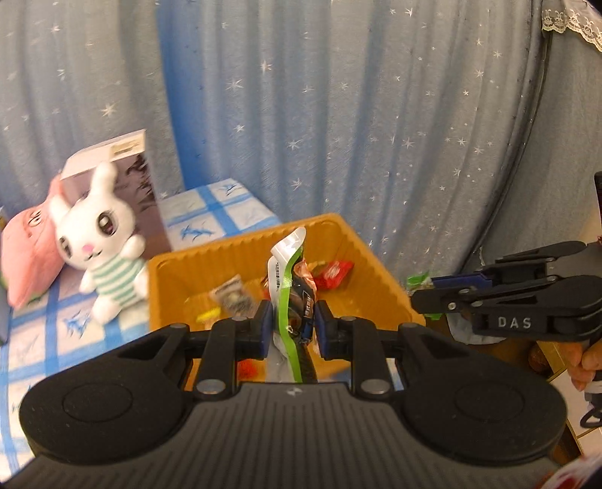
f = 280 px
<question>What distance separates the plush rabbit at (99,240) from the green-edged snack packet at (289,297)? No need to be exact.</question>
<answer>About 27 centimetres.</answer>
<question>How far off is the green-edged snack packet at (289,297) from whoever took this picture? No need to be exact.</question>
<answer>About 15 centimetres.</answer>
<question>Judging by depth only, is the orange tray at (255,248) nearer to the viewer than the plush rabbit at (99,240)? Reply YES or NO.</question>
<answer>NO.</answer>
<question>what depth is the surface at (256,354) at
No need to be exact.</question>
<answer>About 10 centimetres.</answer>
